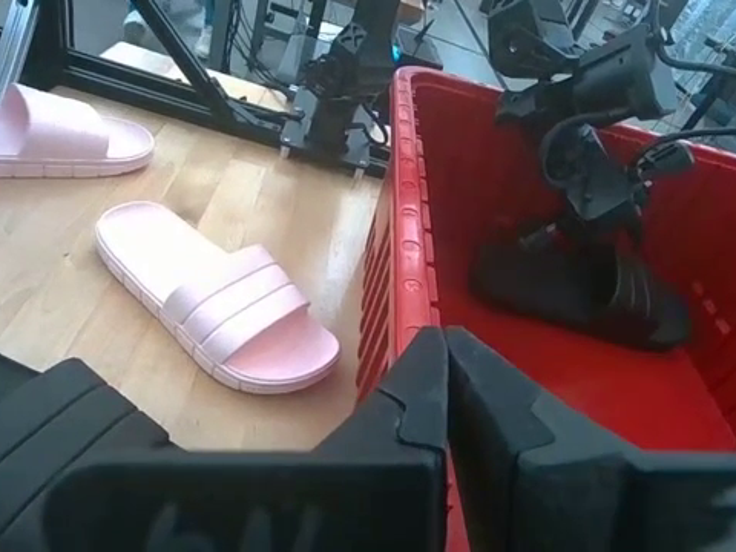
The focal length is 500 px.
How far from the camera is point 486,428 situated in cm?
7.1

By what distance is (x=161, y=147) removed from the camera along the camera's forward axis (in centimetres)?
62.0

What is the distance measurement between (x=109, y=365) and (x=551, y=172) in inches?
16.80

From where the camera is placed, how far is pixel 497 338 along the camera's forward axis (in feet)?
1.720

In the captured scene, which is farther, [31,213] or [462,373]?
[31,213]

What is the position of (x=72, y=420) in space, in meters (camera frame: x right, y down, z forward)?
(-0.163, 0.080, 0.283)

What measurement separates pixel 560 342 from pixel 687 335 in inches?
6.67

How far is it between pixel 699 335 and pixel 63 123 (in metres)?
0.735

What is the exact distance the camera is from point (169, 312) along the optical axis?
40.2 centimetres

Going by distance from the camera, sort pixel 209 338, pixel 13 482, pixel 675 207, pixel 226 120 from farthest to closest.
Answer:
1. pixel 226 120
2. pixel 675 207
3. pixel 209 338
4. pixel 13 482

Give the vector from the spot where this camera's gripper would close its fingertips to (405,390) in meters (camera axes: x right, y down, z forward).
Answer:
(-0.010, -0.001, -0.035)

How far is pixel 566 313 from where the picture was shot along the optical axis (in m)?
0.538

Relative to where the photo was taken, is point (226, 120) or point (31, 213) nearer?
point (31, 213)

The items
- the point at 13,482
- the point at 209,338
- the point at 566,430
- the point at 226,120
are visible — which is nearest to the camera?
the point at 566,430

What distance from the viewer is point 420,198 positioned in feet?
1.018

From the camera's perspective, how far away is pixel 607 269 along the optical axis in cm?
54.7

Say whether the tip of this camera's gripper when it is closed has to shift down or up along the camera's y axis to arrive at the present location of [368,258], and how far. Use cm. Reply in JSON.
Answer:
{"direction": "up", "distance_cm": 3.8}

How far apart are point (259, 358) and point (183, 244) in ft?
0.452

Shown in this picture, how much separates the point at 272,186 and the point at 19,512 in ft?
1.468

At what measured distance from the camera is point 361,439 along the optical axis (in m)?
0.060

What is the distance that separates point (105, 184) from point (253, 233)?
0.162m

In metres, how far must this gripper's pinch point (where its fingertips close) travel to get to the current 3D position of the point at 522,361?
0.431

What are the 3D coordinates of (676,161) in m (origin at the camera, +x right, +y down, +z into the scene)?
(0.302, -0.112, 0.469)

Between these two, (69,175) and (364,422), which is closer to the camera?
(364,422)

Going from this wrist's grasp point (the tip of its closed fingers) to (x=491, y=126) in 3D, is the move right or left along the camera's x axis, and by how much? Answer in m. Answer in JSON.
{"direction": "right", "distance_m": 0.116}

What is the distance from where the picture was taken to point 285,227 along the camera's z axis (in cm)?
57.9

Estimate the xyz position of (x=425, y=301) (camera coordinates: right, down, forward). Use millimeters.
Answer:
(27, 12, 235)
